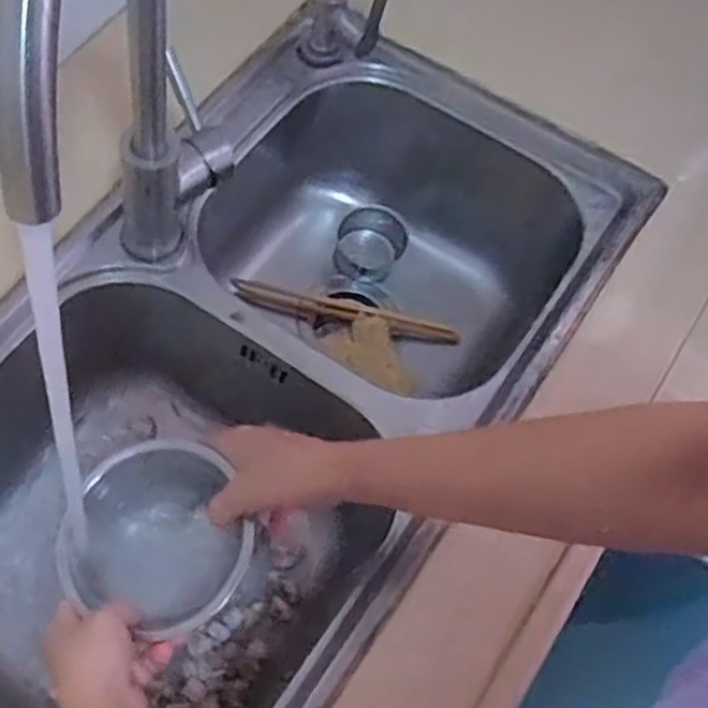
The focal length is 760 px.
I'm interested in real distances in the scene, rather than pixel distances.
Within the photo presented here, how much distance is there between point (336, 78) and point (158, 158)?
0.865 ft

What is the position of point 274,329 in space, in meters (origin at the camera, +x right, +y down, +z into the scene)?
(-0.070, -0.016, 0.608)

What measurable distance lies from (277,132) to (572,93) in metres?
0.349

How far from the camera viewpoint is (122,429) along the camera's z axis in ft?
2.292

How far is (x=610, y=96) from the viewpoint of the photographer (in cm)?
94.0

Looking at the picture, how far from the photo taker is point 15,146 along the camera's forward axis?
0.280m

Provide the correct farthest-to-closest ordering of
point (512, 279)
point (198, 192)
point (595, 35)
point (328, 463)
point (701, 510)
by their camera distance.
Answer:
point (595, 35), point (512, 279), point (198, 192), point (328, 463), point (701, 510)

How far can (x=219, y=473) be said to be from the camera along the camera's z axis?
0.537 metres

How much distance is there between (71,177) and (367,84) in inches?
12.04

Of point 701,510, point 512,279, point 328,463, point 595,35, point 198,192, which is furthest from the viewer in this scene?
point 595,35

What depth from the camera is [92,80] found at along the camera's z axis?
0.745m

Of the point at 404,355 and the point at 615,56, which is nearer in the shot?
the point at 404,355

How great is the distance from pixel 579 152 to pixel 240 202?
1.016 ft

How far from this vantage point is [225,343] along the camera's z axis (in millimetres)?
632

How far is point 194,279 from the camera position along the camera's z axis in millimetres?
618

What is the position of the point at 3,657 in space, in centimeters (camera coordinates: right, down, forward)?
(-29.5, 25.6, 56.4)

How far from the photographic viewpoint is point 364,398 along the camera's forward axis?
1.976 ft

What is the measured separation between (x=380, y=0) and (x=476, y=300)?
30.3 cm

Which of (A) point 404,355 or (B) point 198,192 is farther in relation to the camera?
(A) point 404,355

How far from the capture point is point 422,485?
1.540 ft

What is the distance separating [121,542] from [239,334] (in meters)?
0.191

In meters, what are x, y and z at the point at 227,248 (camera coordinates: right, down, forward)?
(-0.143, -0.108, 0.818)

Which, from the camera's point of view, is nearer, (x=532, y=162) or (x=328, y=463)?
(x=328, y=463)
